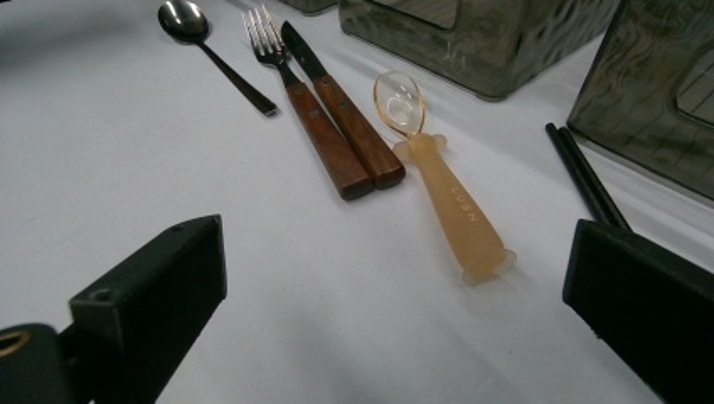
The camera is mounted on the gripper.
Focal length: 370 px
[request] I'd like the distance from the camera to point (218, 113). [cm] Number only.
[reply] 23.1
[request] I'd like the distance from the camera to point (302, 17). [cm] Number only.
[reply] 31.1
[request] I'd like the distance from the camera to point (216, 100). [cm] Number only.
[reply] 24.0
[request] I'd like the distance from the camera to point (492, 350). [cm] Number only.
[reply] 12.5
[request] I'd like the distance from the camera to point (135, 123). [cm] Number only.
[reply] 23.2
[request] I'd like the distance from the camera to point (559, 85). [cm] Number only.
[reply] 21.6
